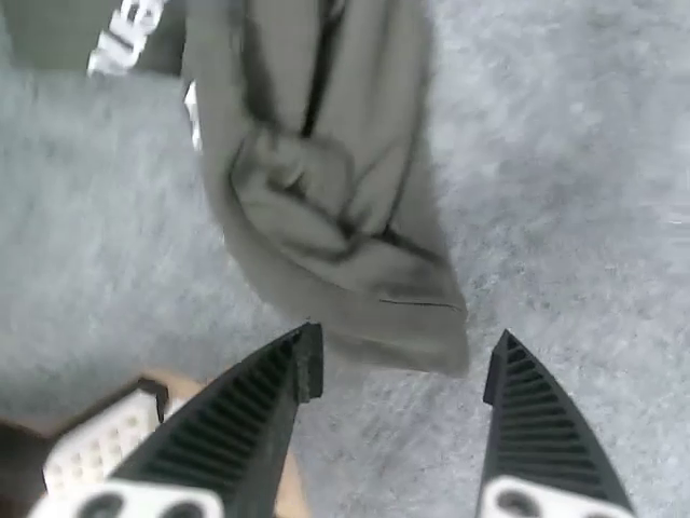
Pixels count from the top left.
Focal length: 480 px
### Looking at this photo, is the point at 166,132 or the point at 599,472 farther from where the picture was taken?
the point at 166,132

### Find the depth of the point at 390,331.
~0.22 meters

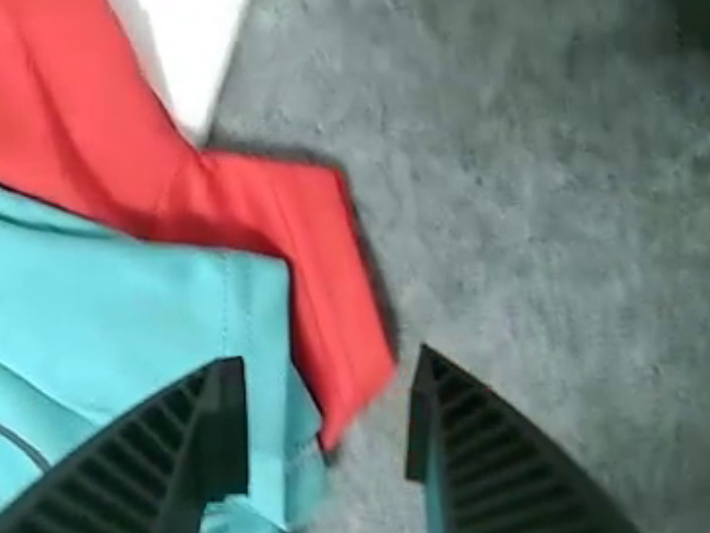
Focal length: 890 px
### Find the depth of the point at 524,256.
~0.25 meters

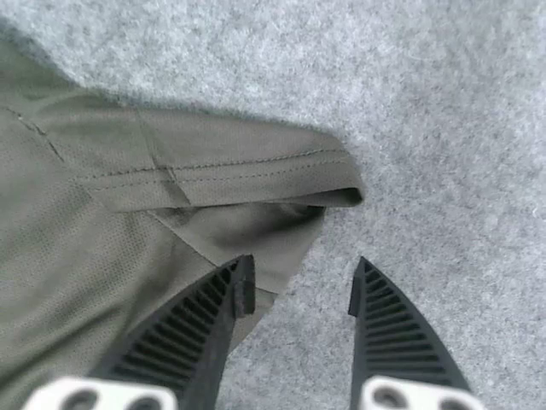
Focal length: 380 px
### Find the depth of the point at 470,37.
~0.18 meters

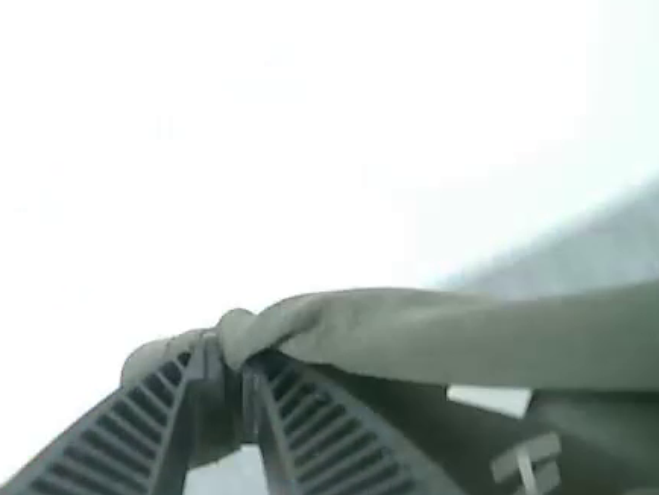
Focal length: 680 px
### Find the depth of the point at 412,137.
~0.53 meters

